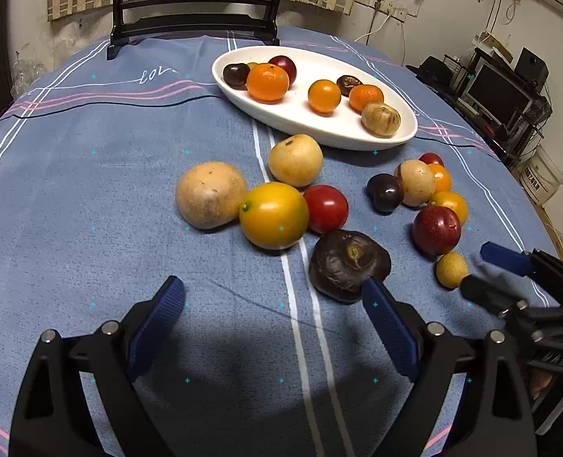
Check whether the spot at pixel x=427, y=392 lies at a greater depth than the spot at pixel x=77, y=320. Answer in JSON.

{"answer": false}

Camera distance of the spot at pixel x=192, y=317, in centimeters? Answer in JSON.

{"answer_cm": 11.3}

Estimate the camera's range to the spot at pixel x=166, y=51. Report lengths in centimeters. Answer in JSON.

{"answer_cm": 30.5}

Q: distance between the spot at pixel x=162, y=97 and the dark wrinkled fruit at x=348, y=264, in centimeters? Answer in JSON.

{"answer_cm": 25.0}

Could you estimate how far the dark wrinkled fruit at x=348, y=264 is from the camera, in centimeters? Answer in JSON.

{"answer_cm": 12.7}

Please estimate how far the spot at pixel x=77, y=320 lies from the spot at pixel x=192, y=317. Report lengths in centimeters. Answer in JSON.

{"answer_cm": 6.8}

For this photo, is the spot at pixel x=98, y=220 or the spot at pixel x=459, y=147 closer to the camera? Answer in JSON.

{"answer": "spot at pixel x=98, y=220"}

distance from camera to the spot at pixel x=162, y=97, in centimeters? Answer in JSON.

{"answer_cm": 21.9}

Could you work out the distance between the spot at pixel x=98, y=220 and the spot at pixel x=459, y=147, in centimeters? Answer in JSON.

{"answer_cm": 46.8}

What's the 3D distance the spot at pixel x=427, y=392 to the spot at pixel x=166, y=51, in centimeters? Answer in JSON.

{"answer_cm": 49.4}

